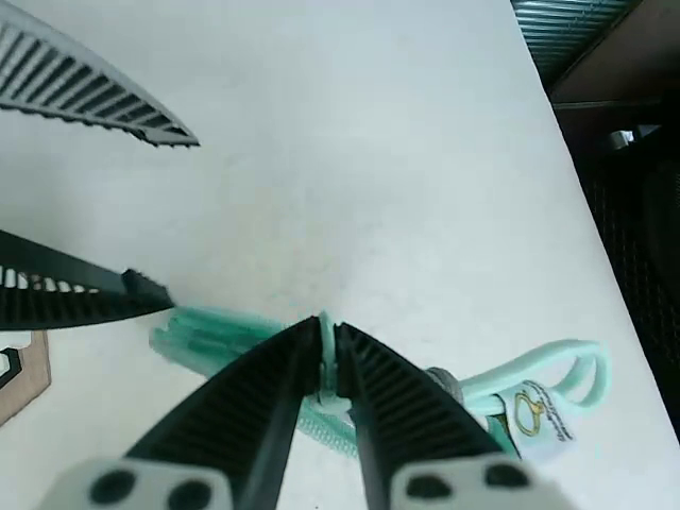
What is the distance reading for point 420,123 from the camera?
0.479 meters

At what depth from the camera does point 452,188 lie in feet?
1.543

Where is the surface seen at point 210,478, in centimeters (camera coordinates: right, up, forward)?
(-2.2, -3.5, 7.6)

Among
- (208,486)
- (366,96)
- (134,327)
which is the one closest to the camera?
(208,486)

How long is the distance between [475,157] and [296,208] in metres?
0.206

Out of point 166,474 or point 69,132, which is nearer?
point 166,474

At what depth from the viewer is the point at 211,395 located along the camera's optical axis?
0.332 feet

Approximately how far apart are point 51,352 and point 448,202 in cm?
34.6

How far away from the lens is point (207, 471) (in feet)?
0.256

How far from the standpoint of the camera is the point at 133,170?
0.359 m

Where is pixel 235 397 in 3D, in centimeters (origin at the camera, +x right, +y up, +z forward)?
(-2.4, -3.0, 10.1)

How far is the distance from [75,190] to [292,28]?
246 mm

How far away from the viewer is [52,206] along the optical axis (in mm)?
331

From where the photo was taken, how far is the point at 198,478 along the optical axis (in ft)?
0.249

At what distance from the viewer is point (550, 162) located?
53.4cm

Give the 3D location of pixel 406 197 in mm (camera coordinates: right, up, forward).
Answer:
(52, 54, 447)

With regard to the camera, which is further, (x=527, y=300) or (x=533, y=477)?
(x=527, y=300)

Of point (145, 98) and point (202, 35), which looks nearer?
point (145, 98)

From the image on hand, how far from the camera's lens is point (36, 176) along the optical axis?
0.333m

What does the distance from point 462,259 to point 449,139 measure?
5.03 inches

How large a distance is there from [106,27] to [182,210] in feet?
0.540

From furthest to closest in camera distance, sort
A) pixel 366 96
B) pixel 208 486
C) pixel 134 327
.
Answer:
1. pixel 366 96
2. pixel 134 327
3. pixel 208 486

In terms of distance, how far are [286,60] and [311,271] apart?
200mm
